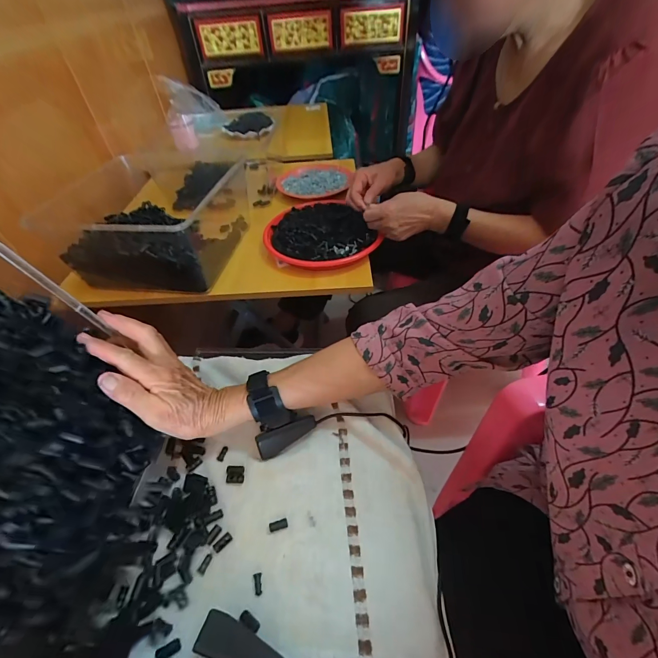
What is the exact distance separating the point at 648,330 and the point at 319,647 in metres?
0.336

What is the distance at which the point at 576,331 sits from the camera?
0.227 metres

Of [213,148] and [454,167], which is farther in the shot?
[213,148]

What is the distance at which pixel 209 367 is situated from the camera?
481 millimetres

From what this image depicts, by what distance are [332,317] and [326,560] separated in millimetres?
978

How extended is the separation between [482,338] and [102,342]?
36.5 centimetres

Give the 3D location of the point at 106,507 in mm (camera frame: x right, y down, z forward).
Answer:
(-200, 161, 307)

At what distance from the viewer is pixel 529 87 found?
1.754 ft

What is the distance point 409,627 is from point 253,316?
71.9cm

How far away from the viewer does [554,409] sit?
0.257 meters

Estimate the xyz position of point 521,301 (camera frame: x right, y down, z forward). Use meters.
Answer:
(0.148, -0.021, 0.263)

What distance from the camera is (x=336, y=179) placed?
0.870 m

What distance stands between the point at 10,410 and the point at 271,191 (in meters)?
0.722

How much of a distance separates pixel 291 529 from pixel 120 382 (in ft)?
0.730

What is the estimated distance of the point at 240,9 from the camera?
48.87 inches

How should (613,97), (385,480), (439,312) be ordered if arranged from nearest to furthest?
(439,312)
(385,480)
(613,97)

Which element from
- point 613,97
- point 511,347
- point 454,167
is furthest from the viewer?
point 454,167

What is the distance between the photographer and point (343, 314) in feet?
4.138

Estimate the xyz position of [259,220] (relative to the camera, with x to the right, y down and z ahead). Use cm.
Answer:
(-15.9, -24.7, 78.2)

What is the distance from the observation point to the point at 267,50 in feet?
4.532

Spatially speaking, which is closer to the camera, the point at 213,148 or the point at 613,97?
the point at 613,97

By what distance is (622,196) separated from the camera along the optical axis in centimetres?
20.1

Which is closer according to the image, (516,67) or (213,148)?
(516,67)
